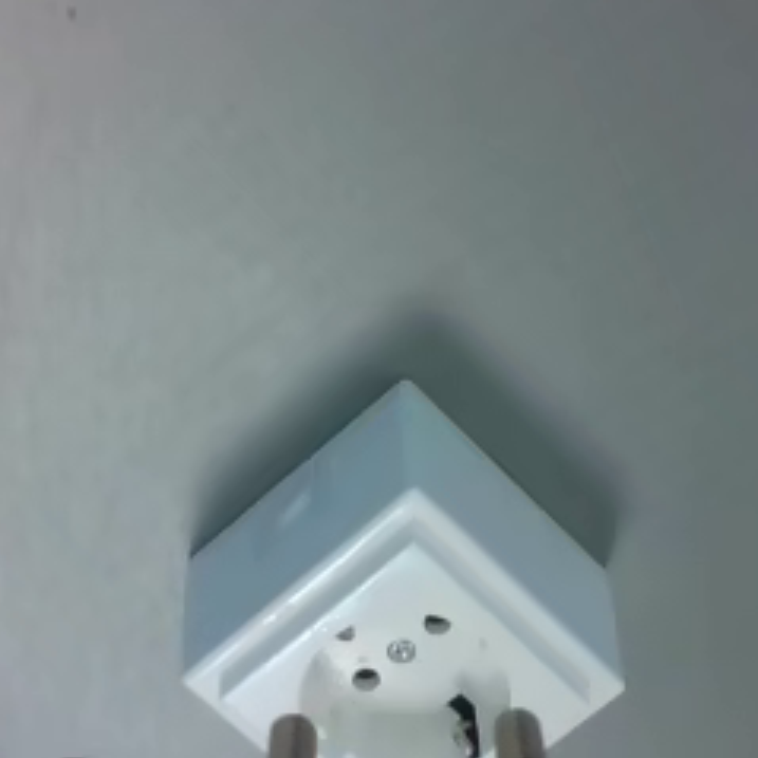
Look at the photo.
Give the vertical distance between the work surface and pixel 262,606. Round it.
Approx. 0.04 m
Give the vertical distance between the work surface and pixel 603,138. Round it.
Approx. 0.00 m
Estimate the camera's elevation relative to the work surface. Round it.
Approx. 0.34 m
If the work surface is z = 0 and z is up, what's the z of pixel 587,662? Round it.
Approx. 0.05 m
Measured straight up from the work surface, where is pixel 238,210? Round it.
Approx. 0.00 m
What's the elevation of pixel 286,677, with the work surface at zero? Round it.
Approx. 0.05 m
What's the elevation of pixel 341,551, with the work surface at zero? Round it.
Approx. 0.04 m
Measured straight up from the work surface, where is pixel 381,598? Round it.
Approx. 0.05 m
